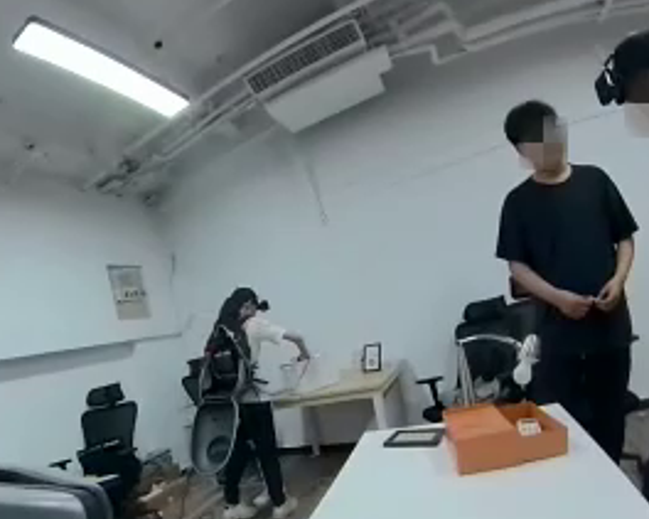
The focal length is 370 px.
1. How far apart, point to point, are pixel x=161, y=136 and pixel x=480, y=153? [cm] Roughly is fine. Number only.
275
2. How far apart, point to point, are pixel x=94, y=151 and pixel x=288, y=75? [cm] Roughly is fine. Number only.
175
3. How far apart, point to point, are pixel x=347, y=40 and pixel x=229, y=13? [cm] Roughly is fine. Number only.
85
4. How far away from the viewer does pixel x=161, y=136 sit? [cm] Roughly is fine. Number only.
323
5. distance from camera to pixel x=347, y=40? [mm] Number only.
2497
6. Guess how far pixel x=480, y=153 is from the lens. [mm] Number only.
3036
